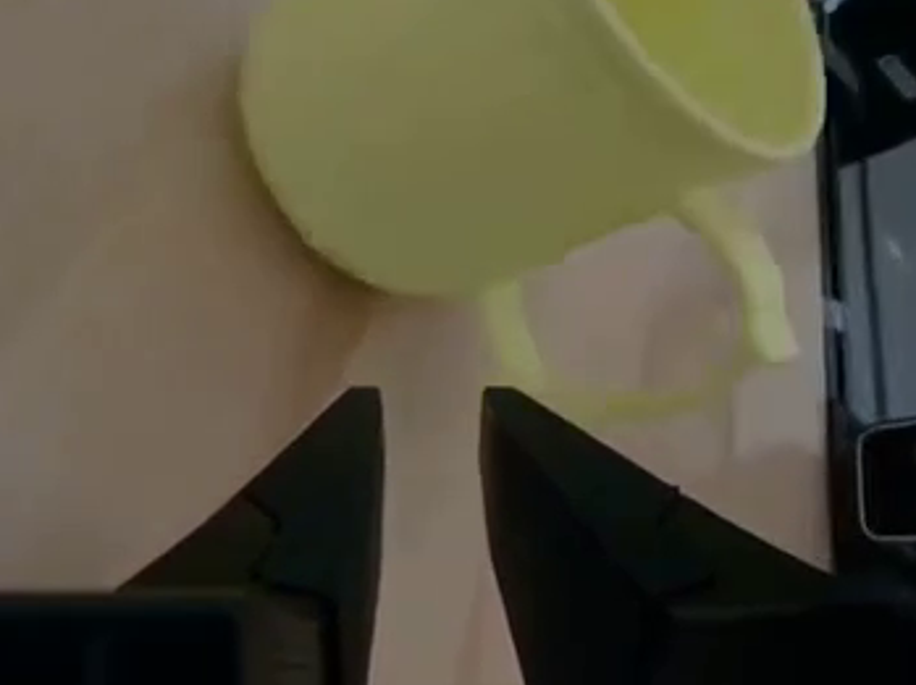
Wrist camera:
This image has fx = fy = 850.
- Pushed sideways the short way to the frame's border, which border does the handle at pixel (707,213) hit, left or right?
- right
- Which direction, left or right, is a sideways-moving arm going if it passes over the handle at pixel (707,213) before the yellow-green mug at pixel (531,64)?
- left
